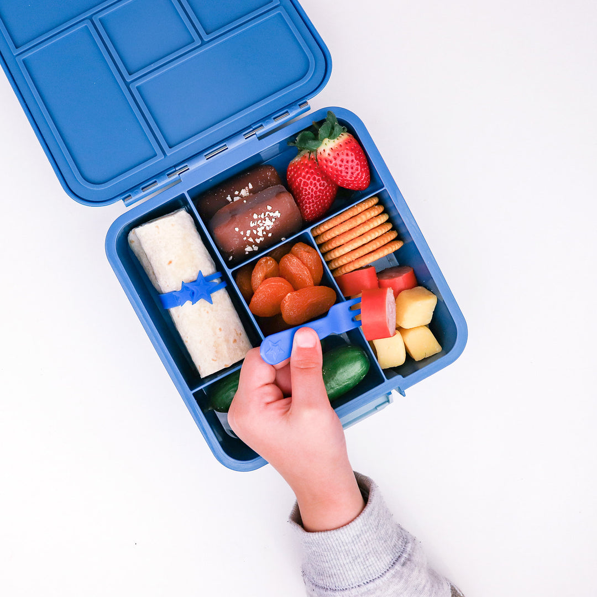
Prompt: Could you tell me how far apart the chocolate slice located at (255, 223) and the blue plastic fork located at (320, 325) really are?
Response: Around 8 cm.

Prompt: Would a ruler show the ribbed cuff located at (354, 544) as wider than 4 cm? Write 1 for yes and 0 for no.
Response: 1

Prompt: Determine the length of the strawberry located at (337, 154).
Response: Around 5 cm.

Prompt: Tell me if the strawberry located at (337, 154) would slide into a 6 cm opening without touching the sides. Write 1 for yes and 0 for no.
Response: 1

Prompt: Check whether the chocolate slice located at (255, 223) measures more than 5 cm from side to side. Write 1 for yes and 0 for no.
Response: 0

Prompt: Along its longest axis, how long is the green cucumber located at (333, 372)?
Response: Around 11 cm.

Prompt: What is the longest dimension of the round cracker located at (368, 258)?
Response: Around 5 cm.

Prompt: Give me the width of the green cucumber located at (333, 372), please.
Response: Around 3 cm.

